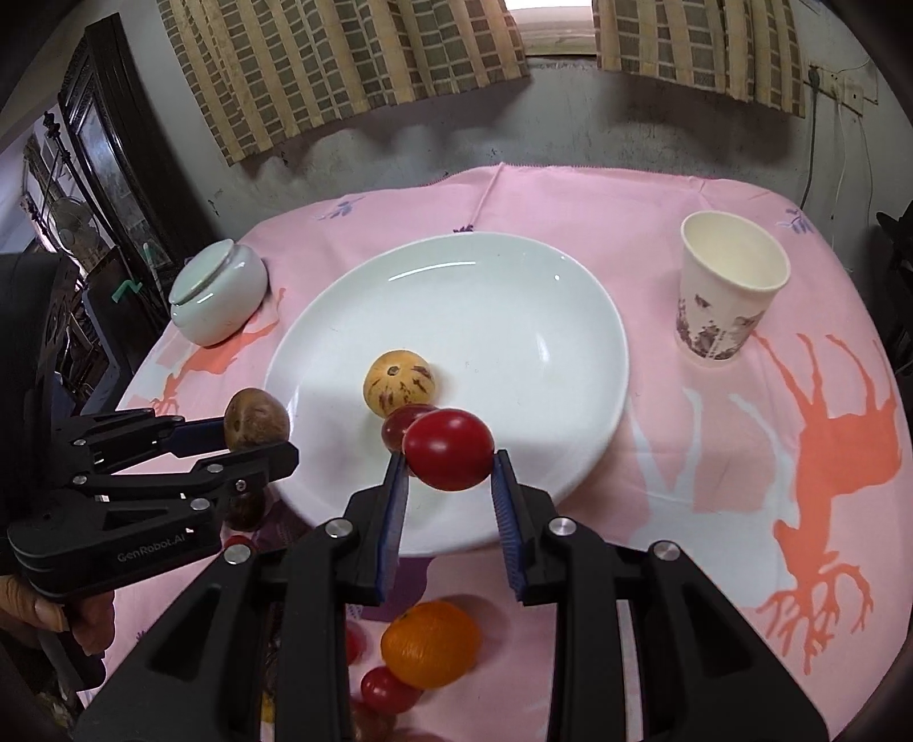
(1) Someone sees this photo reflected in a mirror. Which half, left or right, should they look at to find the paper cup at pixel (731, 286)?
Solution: left
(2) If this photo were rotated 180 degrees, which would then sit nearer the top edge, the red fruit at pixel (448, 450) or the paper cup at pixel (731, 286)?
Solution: the red fruit
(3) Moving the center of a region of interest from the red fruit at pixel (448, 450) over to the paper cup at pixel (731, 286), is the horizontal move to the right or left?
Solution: right
